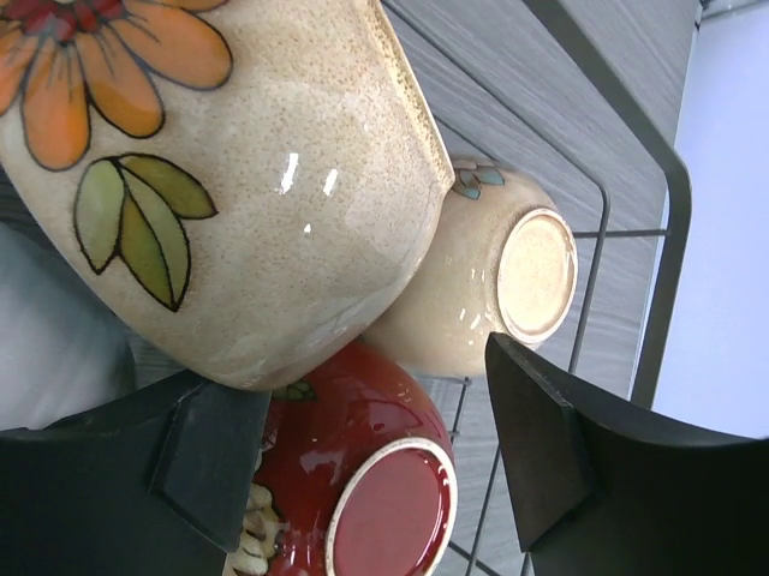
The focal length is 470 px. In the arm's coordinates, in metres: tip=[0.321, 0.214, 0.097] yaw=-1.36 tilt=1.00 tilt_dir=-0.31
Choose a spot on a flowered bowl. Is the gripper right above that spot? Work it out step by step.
Flowered bowl: at (233, 165)
Where the gripper would land: (268, 317)
Gap right in the image ~ -0.062 m
Gap up in the image ~ 0.042 m
Image right, in the arm's axes = (cos(yaw), sin(yaw)) = (cos(-1.36), sin(-1.36)) = (0.209, -0.978)
Image up, in the arm's axes = (-sin(yaw), cos(yaw)) = (0.978, 0.209)
Move = gap right * image right + gap up * image up = -0.062 * (0.209, -0.978) + 0.042 * (0.978, 0.209) = (0.028, 0.069) m
Goal = tip + move = (0.321, 0.214) + (0.028, 0.069) = (0.349, 0.283) m
Distance to move = sqrt(0.028**2 + 0.069**2) = 0.074 m
Lined up (within 0.02 m)? 0.074 >= 0.02, so no
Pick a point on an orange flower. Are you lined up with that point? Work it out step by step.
Orange flower: at (73, 54)
Where the gripper would land: (268, 317)
Gap right in the image ~ -0.082 m
Gap up in the image ~ 0.056 m
Image right, in the arm's axes = (cos(yaw), sin(yaw)) = (cos(-1.36), sin(-1.36)) = (0.209, -0.978)
Image up, in the arm's axes = (-sin(yaw), cos(yaw)) = (0.978, 0.209)
Move = gap right * image right + gap up * image up = -0.082 * (0.209, -0.978) + 0.056 * (0.978, 0.209) = (0.038, 0.092) m
Goal = tip + move = (0.321, 0.214) + (0.038, 0.092) = (0.359, 0.306) m
Distance to move = sqrt(0.038**2 + 0.092**2) = 0.100 m
Lined up (within 0.02 m)? 0.100 >= 0.02, so no
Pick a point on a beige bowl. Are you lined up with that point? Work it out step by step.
Beige bowl: at (498, 273)
Where the gripper would land: (268, 317)
Gap right in the image ~ 0.062 m
Gap up in the image ~ 0.023 m
Image right, in the arm's axes = (cos(yaw), sin(yaw)) = (cos(-1.36), sin(-1.36)) = (0.209, -0.978)
Image up, in the arm's axes = (-sin(yaw), cos(yaw)) = (0.978, 0.209)
Move = gap right * image right + gap up * image up = 0.062 * (0.209, -0.978) + 0.023 * (0.978, 0.209) = (0.035, -0.056) m
Goal = tip + move = (0.321, 0.214) + (0.035, -0.056) = (0.356, 0.158) m
Distance to move = sqrt(0.035**2 + (-0.056)**2) = 0.066 m
Lined up (within 0.02 m)? 0.066 >= 0.02, so no
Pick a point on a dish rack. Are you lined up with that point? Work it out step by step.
Dish rack: at (647, 381)
Where the gripper would land: (268, 317)
Gap right in the image ~ 0.129 m
Gap up in the image ~ -0.025 m
Image right, in the arm's axes = (cos(yaw), sin(yaw)) = (cos(-1.36), sin(-1.36)) = (0.209, -0.978)
Image up, in the arm's axes = (-sin(yaw), cos(yaw)) = (0.978, 0.209)
Move = gap right * image right + gap up * image up = 0.129 * (0.209, -0.978) + (-0.025) * (0.978, 0.209) = (0.003, -0.131) m
Goal = tip + move = (0.321, 0.214) + (0.003, -0.131) = (0.324, 0.083) m
Distance to move = sqrt(0.003**2 + (-0.131)**2) = 0.131 m
Lined up (within 0.02 m)? 0.131 >= 0.02, so no
